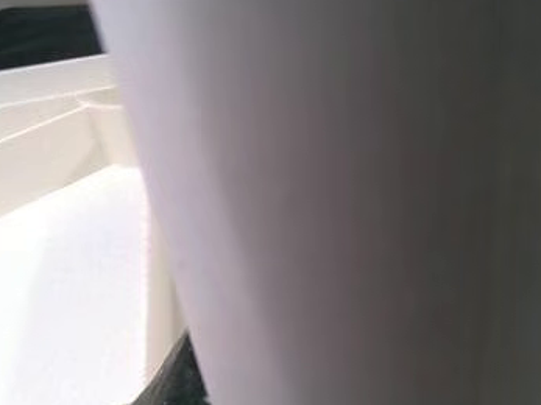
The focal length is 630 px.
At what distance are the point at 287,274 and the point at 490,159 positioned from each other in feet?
0.063

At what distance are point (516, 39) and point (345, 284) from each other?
2.3cm

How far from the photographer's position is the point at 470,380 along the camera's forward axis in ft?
0.171

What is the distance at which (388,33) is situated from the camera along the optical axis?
4.2cm

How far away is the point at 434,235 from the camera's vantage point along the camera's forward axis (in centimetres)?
4.7

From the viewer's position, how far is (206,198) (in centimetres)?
5.5

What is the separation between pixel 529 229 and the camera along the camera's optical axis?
4.5cm

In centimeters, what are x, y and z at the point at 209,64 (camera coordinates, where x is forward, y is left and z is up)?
(4.8, 0.4, 1.0)

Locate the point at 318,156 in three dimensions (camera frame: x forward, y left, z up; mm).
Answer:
(47, -4, 3)

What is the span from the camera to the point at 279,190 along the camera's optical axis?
0.163 feet

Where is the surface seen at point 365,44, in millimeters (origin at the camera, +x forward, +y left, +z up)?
(43, -7, 11)

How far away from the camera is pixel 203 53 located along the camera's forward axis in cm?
4.8

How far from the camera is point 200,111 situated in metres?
0.051

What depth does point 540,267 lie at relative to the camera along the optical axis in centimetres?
4.7
